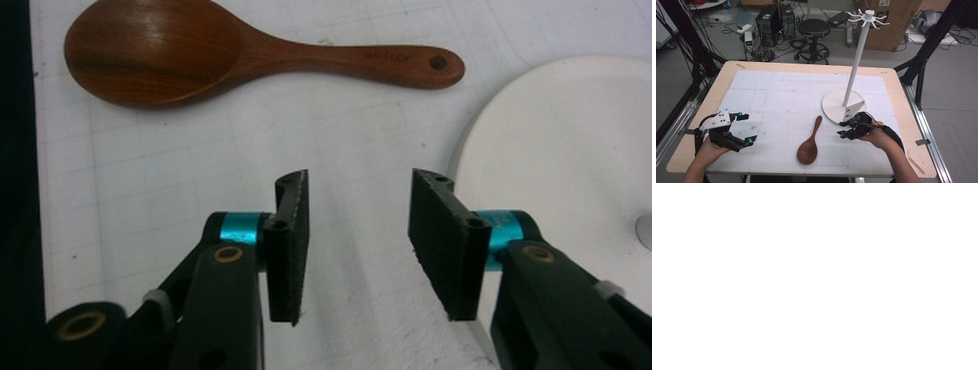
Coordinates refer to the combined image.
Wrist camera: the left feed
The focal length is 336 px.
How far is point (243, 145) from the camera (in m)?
0.17
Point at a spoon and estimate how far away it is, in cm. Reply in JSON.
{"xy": [232, 53], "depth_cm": 17.6}
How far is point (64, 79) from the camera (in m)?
0.18
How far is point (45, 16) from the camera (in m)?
0.19
